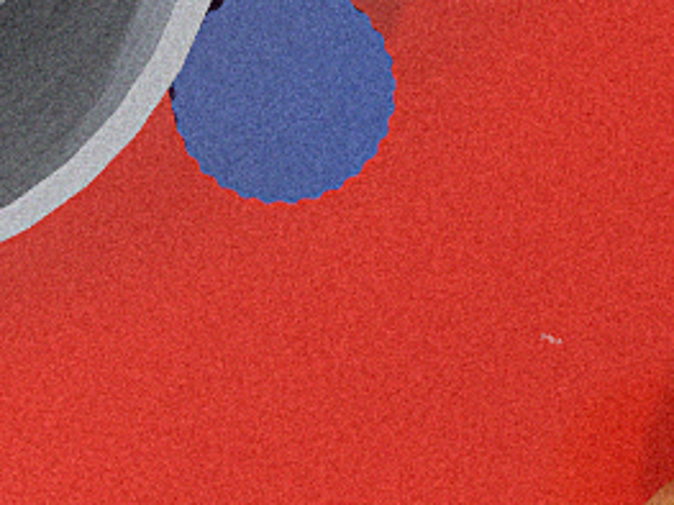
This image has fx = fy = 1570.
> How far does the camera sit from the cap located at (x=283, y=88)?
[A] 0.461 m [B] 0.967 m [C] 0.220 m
[C] 0.220 m
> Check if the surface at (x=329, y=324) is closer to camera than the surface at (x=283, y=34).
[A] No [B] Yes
[A] No
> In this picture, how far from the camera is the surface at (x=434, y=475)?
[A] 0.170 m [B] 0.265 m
[B] 0.265 m
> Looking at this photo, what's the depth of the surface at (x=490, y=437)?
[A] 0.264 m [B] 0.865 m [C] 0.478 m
[A] 0.264 m
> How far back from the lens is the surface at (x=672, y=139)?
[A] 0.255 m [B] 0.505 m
[A] 0.255 m
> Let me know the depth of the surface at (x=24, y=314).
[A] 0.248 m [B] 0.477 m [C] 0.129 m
[A] 0.248 m
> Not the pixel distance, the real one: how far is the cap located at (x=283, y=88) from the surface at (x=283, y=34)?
0.007 m
